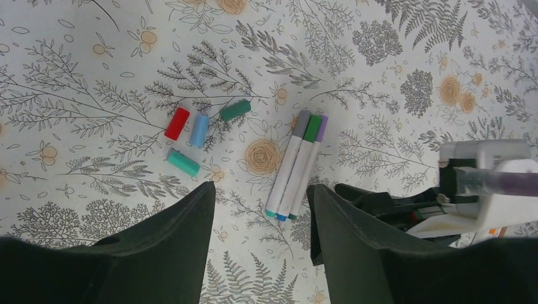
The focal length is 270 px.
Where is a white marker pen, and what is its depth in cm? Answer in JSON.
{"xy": [299, 166], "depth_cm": 30.1}
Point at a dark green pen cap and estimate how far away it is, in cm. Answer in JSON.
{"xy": [314, 123], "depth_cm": 30.0}
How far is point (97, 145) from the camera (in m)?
0.24
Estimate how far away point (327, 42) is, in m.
0.31
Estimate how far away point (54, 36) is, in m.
0.22
